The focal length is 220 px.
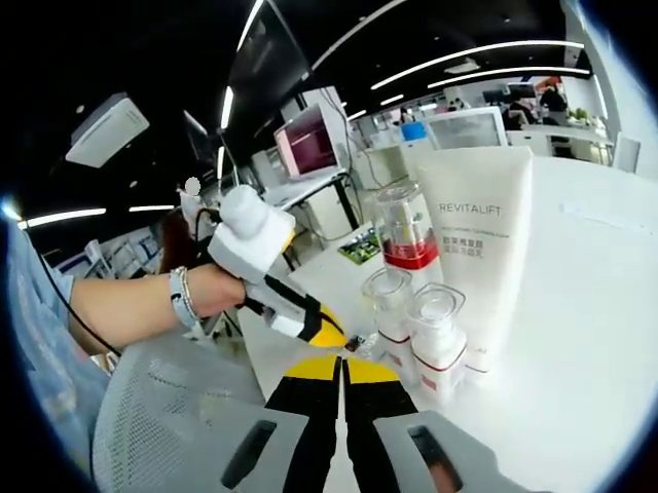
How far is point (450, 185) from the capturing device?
3.48 inches

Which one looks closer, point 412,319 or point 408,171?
point 412,319

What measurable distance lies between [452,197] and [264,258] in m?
0.156

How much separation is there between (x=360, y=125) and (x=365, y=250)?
4.862 metres

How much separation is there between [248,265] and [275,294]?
4.6 centimetres

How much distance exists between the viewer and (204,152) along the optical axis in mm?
1001

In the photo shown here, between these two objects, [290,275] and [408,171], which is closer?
[290,275]

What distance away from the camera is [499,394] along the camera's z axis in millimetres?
123

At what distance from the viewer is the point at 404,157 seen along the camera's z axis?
8.819 feet

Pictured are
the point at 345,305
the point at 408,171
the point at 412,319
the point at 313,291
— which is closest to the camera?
the point at 412,319

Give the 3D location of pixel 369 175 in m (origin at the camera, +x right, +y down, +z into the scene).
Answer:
(0.427, -1.321, 3.297)

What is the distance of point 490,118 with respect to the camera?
71.6 cm

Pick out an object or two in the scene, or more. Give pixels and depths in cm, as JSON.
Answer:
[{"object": "white REVITALIFT tube", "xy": [482, 247], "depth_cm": 8.8}]

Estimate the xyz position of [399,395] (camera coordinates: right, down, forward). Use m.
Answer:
(0.021, 0.052, 0.067)

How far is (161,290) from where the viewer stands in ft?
0.579

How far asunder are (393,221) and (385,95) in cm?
527.9

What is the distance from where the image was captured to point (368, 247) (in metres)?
0.445

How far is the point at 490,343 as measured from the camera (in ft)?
0.353
